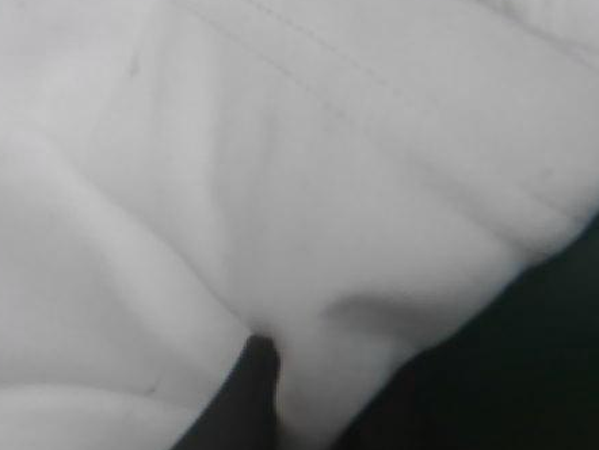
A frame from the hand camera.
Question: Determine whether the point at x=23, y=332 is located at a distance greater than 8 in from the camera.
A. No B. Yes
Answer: A. No

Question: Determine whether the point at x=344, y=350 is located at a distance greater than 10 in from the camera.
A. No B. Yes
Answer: A. No

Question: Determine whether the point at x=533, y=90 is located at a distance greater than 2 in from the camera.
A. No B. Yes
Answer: B. Yes

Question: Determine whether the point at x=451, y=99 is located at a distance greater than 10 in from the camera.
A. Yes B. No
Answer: B. No

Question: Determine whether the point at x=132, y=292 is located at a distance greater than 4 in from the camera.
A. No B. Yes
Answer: B. Yes

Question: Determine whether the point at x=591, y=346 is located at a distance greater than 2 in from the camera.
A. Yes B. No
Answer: A. Yes

